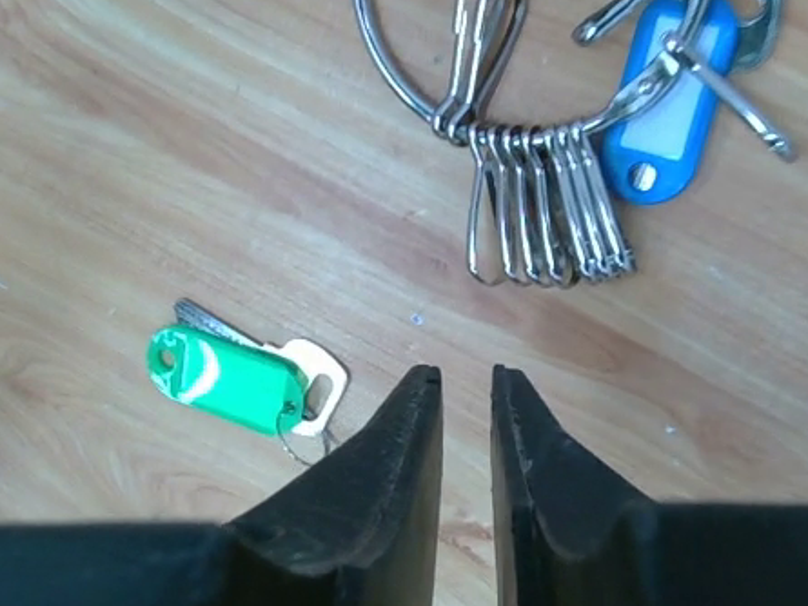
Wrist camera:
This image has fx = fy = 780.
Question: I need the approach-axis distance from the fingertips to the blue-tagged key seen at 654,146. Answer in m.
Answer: about 0.058 m

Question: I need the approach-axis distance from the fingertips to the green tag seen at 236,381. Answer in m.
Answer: about 0.033 m

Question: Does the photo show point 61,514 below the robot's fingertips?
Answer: yes

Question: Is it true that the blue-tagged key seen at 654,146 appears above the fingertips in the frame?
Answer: yes

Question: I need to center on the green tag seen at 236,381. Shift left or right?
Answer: left

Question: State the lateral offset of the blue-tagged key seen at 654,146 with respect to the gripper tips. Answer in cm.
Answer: right: 4.8 cm

